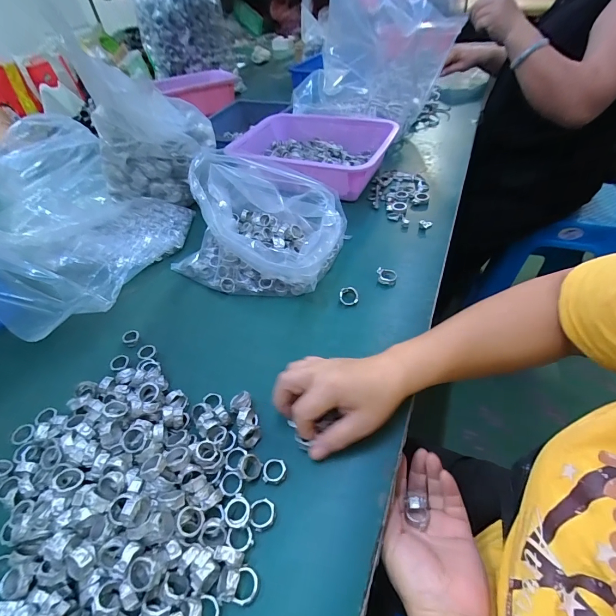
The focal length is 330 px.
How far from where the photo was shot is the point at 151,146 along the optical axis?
535mm

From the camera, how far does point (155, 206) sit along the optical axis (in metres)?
0.589

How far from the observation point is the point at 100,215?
574 mm

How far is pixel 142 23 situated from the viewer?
1.001 meters

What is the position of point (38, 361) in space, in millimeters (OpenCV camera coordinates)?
(-340, 67, 421)

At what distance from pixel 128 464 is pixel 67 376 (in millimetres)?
181

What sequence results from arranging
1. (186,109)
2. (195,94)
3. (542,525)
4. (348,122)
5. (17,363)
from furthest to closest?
(195,94) → (348,122) → (186,109) → (17,363) → (542,525)

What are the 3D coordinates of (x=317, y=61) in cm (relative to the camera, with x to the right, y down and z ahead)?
(2.8, -71.7, 97.2)

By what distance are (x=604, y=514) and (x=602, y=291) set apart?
159mm

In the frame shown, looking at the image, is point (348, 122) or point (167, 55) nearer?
point (348, 122)

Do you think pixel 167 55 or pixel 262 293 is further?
pixel 167 55

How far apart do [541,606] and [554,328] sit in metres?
0.226

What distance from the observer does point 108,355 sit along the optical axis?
42.4 cm

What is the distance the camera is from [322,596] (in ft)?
0.828

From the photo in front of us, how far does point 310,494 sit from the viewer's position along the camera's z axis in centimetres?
29.7

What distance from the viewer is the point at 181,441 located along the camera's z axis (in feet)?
1.051

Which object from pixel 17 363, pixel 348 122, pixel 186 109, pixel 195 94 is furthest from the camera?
pixel 195 94

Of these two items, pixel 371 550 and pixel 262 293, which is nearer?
pixel 371 550

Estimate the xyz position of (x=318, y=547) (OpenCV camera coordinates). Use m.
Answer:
(0.009, 0.195, 0.273)

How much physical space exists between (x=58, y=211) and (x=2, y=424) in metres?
0.335

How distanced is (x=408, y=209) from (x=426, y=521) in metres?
0.463

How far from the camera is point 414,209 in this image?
1.916 feet

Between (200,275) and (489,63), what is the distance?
0.952 m
